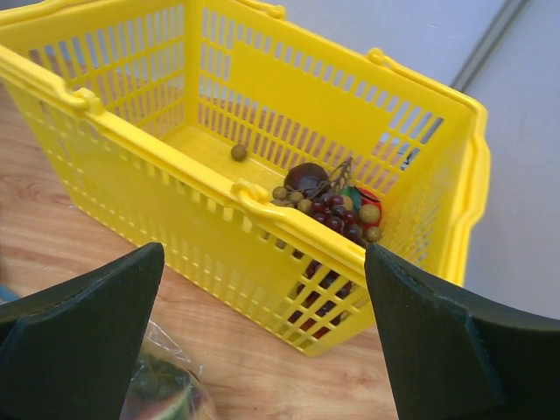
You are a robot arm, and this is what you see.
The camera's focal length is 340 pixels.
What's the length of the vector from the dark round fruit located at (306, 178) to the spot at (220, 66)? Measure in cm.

20.8 cm

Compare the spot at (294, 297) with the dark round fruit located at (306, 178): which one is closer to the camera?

the spot at (294, 297)

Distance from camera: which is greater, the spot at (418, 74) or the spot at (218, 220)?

the spot at (418, 74)

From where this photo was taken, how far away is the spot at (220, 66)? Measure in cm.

50.0 cm

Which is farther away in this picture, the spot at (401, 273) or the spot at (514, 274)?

the spot at (514, 274)

